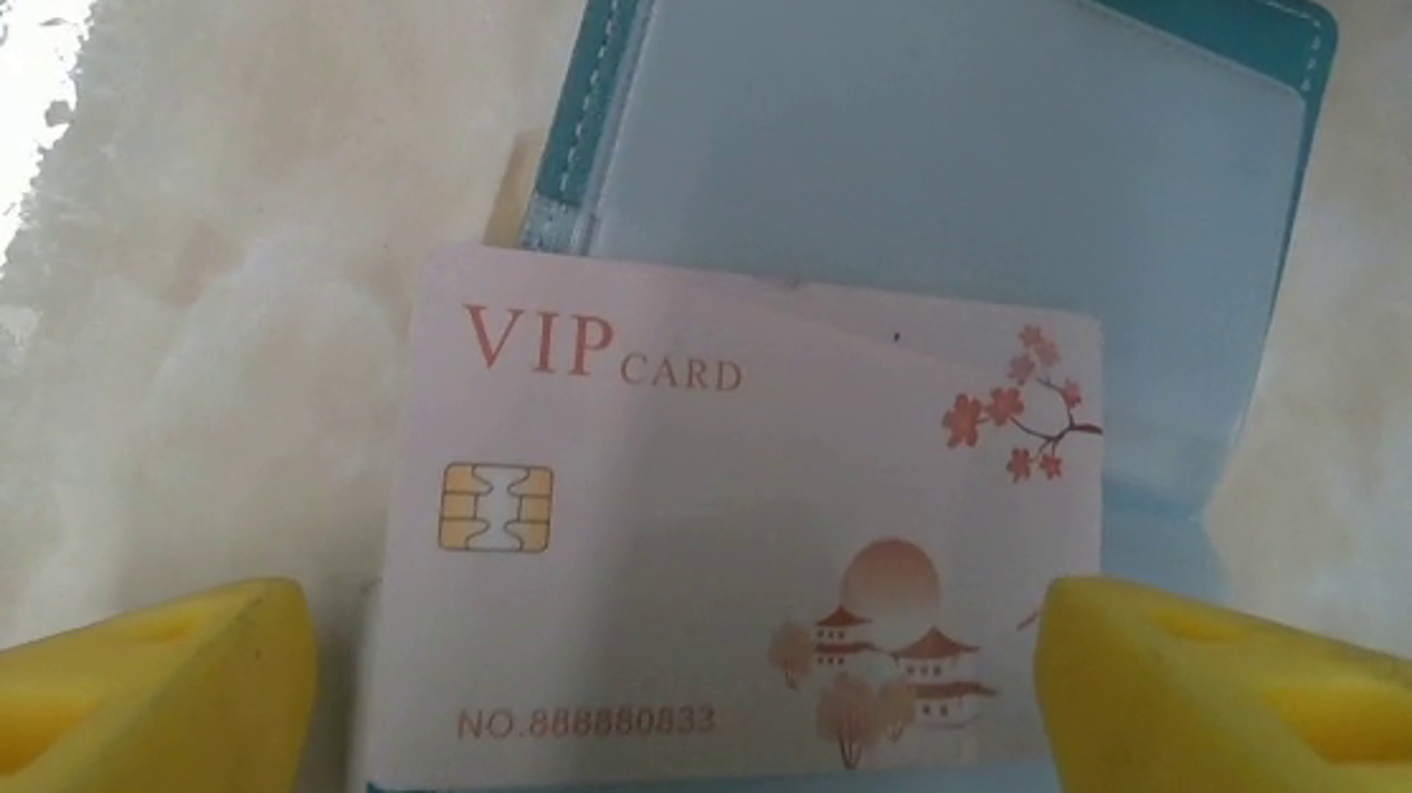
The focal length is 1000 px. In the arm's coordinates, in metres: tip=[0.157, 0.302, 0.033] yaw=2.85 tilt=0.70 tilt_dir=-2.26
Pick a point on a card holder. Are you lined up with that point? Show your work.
Card holder: pixel (951, 115)
Going straight down, the gripper lands at: (641, 609)
Gap right in the image ≈ 0.040 m
Gap up in the image ≈ 0.058 m
Image right, in the arm's axes = (cos(yaw), sin(yaw)) = (cos(2.85), sin(2.85)) = (-0.958, 0.287)
Image up, in the arm's axes = (-sin(yaw), cos(yaw)) = (-0.287, -0.958)
Move = gap right * image right + gap up * image up = 0.040 * (-0.958, 0.287) + 0.058 * (-0.287, -0.958) = (-0.055, -0.044) m
Target = tip + move = (0.157, 0.302) + (-0.055, -0.044) = (0.102, 0.258) m
Distance to move = sqrt((-0.055)^2 + (-0.044)^2) = 0.070 m
Lined up (within 0.02 m)? 0.070 >= 0.02, so no
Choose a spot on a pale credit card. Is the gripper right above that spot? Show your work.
Pale credit card: pixel (723, 573)
Going straight down, the gripper lands at: (641, 609)
Gap right in the image ≈ 0.009 m
Gap up in the image ≈ 0.004 m
Image right, in the arm's axes = (cos(yaw), sin(yaw)) = (cos(2.85), sin(2.85)) = (-0.958, 0.287)
Image up, in the arm's axes = (-sin(yaw), cos(yaw)) = (-0.287, -0.958)
Move = gap right * image right + gap up * image up = 0.009 * (-0.958, 0.287) + 0.004 * (-0.287, -0.958) = (-0.010, -0.001) m
Target = tip + move = (0.157, 0.302) + (-0.010, -0.001) = (0.147, 0.301) m
Distance to move = sqrt((-0.010)^2 + (-0.001)^2) = 0.010 m
Lined up (within 0.02 m)? 0.010 < 0.02, so yes
